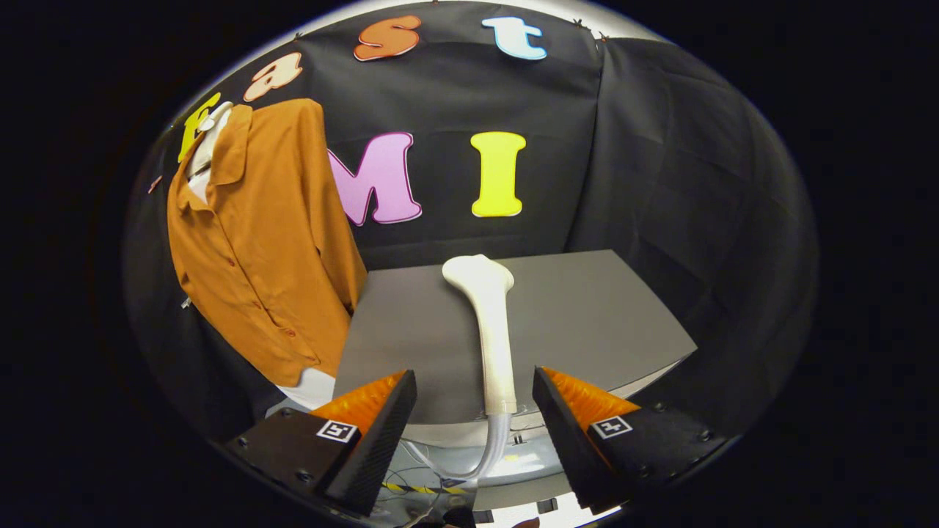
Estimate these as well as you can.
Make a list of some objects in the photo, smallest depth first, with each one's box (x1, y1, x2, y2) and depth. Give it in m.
1. purple letter: [328, 132, 422, 227]; 0.587 m
2. yellow letter: [471, 131, 526, 217]; 0.607 m

